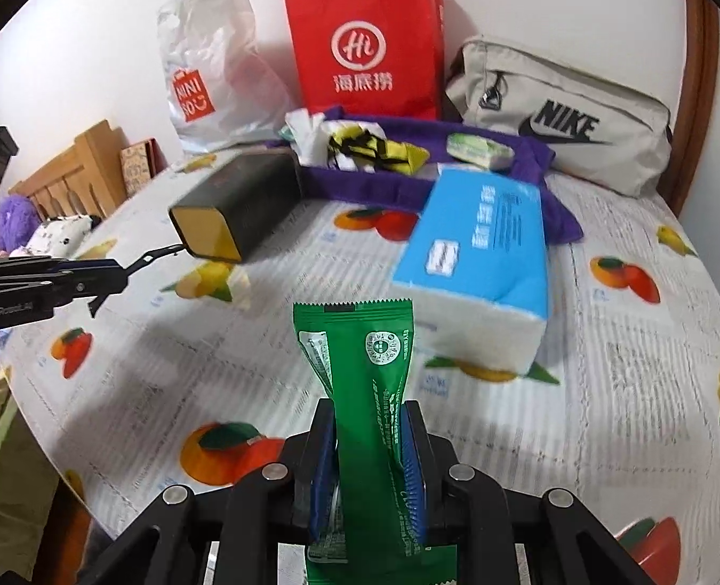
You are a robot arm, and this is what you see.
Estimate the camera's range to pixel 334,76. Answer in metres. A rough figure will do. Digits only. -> 0.45
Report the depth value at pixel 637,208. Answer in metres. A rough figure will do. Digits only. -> 0.33
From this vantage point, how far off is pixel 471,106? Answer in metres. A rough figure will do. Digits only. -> 0.41
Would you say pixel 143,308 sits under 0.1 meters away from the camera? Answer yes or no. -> No.
